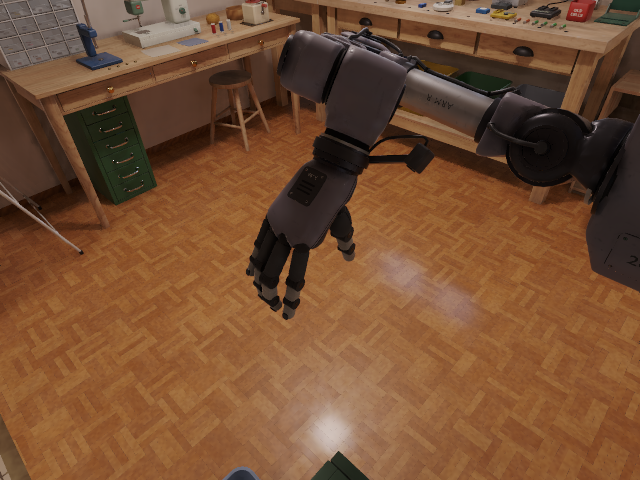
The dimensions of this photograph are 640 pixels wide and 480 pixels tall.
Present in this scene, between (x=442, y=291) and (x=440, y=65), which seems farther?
(x=440, y=65)

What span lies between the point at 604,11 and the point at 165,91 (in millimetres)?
2610

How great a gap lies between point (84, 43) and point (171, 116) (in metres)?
0.92

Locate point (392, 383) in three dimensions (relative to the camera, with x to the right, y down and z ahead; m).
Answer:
(0.270, 0.535, 1.567)

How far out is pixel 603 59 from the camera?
2258mm

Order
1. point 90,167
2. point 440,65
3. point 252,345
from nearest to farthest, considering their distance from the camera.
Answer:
1. point 252,345
2. point 90,167
3. point 440,65

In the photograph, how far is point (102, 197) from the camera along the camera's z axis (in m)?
2.59

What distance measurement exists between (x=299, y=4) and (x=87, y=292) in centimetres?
229.3

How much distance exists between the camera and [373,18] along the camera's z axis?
99.94 inches

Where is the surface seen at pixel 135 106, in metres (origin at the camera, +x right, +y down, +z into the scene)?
(-1.215, -0.879, 2.770)

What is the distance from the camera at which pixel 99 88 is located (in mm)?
2019

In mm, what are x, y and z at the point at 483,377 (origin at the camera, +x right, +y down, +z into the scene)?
(611, 514, 1572)

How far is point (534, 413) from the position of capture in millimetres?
1461

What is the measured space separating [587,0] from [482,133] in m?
1.99

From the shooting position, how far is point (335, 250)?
2143mm

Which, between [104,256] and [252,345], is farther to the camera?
[104,256]

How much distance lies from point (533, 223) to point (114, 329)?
2.13 meters

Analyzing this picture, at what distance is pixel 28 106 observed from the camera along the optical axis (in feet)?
7.45

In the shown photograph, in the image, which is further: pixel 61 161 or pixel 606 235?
pixel 61 161

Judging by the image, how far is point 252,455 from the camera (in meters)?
1.39

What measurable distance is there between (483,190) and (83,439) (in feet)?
7.53

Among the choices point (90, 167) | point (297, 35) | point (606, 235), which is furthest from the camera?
point (90, 167)

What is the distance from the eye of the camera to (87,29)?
1.99 meters
